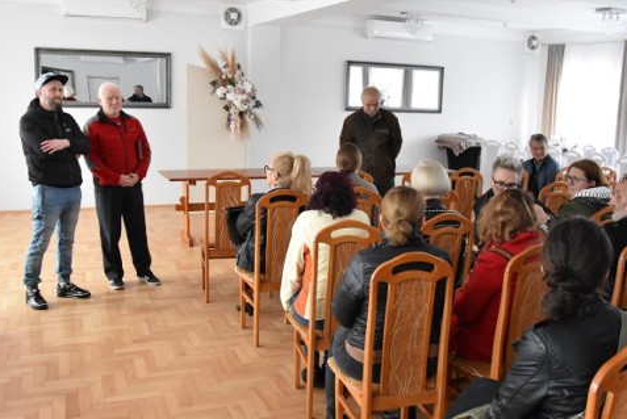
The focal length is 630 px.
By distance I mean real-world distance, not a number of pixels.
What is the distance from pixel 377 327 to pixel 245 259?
1.64 metres

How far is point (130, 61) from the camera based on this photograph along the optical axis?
7.99m

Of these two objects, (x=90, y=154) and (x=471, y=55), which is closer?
(x=90, y=154)

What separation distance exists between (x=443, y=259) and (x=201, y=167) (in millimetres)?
6620

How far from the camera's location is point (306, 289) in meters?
2.90

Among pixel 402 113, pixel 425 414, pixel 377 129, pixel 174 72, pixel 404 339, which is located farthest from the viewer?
pixel 402 113

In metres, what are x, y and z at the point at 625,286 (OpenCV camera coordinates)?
(1.32, 0.33, 2.61)

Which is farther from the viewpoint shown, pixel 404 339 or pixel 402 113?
pixel 402 113

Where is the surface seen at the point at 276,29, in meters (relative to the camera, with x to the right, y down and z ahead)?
(-0.49, -2.42, 8.52)

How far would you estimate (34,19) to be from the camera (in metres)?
7.55

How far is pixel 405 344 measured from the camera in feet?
7.47

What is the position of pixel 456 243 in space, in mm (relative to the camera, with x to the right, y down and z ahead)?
(691, 165, 3004)

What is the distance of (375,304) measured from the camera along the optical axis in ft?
7.06

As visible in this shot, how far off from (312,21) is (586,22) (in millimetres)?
3767

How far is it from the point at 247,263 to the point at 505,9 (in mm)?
5627

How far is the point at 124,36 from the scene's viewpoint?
7.92 m

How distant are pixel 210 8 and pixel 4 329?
216 inches

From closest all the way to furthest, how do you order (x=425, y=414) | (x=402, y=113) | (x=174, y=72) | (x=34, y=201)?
1. (x=425, y=414)
2. (x=34, y=201)
3. (x=174, y=72)
4. (x=402, y=113)

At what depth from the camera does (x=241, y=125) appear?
27.3 ft

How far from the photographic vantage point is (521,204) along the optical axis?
7.96 feet

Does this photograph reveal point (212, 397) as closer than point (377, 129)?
Yes

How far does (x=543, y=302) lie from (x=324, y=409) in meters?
1.66

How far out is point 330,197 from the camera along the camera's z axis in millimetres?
2955
